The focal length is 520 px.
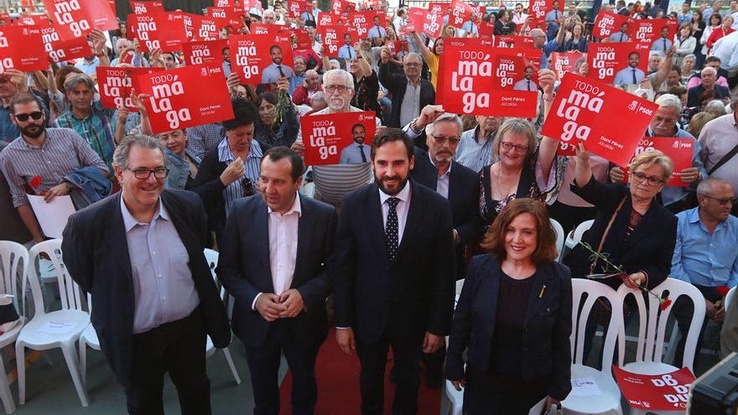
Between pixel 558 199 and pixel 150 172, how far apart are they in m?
3.38

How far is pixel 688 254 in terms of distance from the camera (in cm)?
388

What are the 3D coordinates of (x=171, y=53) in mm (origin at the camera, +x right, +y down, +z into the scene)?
(-3209, -2507, 8422)

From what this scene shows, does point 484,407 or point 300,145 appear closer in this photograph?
point 484,407

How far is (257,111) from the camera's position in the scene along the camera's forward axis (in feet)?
15.7

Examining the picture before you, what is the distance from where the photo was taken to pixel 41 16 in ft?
33.6

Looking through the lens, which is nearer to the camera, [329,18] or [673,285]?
[673,285]

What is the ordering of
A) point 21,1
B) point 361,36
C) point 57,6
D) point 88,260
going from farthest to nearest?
point 21,1 → point 361,36 → point 57,6 → point 88,260

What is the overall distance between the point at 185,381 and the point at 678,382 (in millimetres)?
2803

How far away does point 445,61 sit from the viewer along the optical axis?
13.6ft

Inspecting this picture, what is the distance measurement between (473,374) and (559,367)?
422mm

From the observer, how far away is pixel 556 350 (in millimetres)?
2520

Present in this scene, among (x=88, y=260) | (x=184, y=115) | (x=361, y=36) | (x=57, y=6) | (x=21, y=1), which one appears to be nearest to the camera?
(x=88, y=260)

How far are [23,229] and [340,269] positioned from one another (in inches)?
118

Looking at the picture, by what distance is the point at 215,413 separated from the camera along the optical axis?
3.49m

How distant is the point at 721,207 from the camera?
3.70 meters

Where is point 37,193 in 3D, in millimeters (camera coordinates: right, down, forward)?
(-2565, -110, 4008)

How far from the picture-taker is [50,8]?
6199mm

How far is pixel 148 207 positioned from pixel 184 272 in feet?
1.25

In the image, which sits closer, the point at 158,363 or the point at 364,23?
the point at 158,363

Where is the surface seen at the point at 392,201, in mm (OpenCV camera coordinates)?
(125, -31, 2715)

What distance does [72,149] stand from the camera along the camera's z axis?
4.09 meters

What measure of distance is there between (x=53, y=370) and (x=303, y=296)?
2422mm
